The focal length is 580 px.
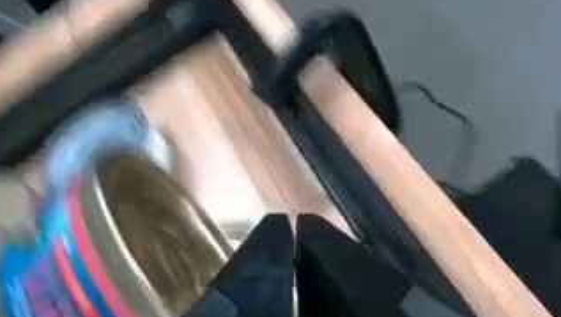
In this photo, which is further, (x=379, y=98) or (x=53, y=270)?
(x=379, y=98)

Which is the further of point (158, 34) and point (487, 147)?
point (487, 147)

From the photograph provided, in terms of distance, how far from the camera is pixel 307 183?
0.34 meters

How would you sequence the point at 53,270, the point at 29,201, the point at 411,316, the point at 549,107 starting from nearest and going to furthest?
the point at 411,316
the point at 53,270
the point at 29,201
the point at 549,107

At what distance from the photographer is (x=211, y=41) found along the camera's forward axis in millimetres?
442

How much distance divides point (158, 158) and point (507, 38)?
121.8cm

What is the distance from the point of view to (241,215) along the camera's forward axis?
0.34 m

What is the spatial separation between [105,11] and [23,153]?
16.2 centimetres

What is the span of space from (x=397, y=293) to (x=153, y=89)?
1.278ft

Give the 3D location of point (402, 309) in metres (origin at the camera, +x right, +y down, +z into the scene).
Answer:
(0.014, 0.018, 0.069)

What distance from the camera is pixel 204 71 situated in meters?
0.43

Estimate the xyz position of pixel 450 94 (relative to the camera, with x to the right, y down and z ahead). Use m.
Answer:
(0.392, -0.149, 1.353)

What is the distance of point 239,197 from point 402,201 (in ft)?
0.33

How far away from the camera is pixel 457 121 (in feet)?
4.29

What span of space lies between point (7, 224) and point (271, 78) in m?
0.19

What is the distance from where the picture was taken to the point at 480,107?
4.281ft

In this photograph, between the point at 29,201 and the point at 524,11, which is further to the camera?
the point at 524,11

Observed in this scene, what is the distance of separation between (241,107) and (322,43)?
0.239ft

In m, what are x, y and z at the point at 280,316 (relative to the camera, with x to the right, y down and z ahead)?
(0.000, 0.018, 0.067)

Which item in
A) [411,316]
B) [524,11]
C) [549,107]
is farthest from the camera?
[524,11]

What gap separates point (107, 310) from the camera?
0.433 feet

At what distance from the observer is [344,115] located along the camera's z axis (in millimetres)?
348

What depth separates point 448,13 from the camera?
1.49 meters
